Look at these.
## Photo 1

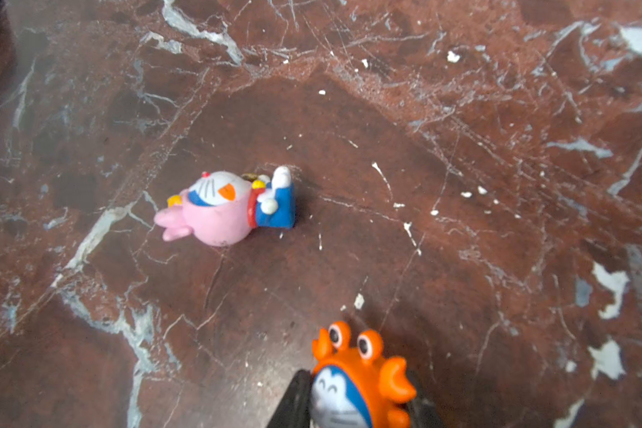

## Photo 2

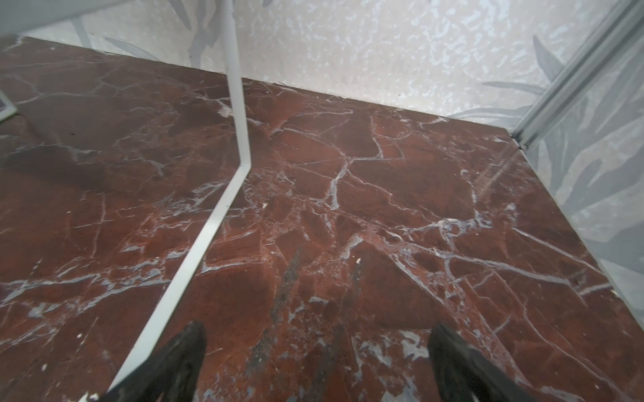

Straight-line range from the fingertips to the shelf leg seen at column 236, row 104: one hundred seventy-nine millimetres.
